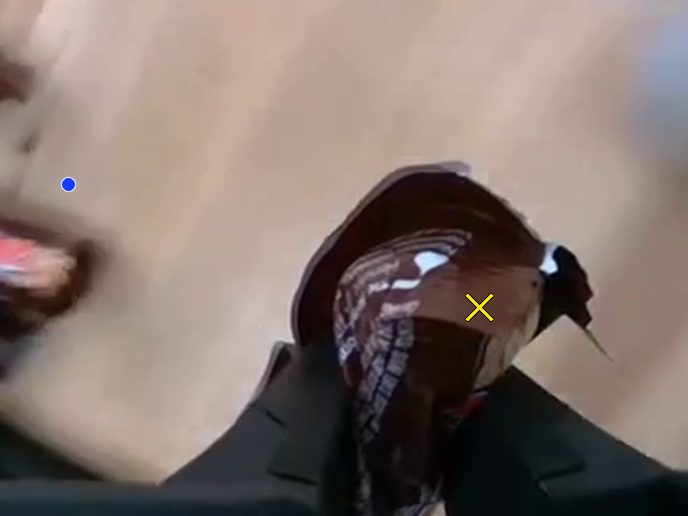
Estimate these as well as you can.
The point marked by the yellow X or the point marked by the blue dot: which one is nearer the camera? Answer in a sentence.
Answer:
In this photo, of the point marked by the yellow X and the point marked by the blue dot, the one closer to the camera is the point marked by the yellow X.
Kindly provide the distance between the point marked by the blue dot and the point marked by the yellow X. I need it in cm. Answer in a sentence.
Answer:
Between the point marked by the blue dot and the point marked by the yellow X, the distance is 21.5 cm.
